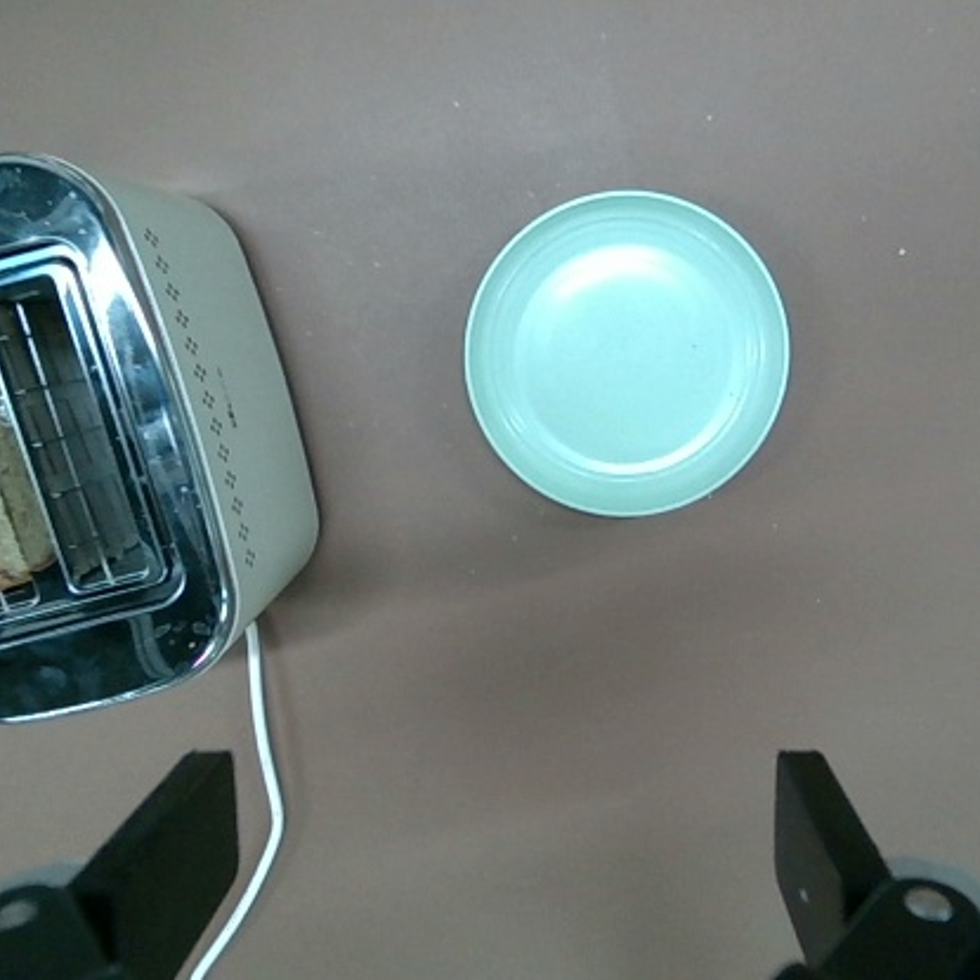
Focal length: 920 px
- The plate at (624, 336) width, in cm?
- It's about 19.8 centimeters across.
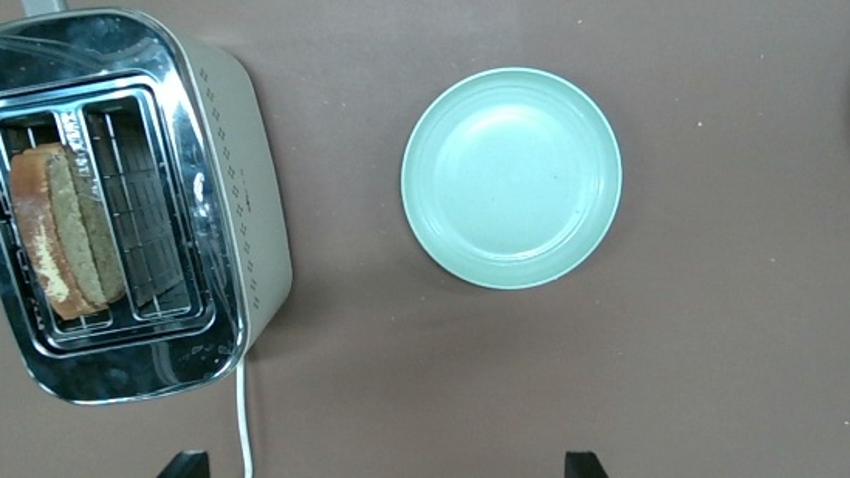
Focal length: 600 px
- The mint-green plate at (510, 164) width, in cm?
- It's about 20.0 centimeters across.
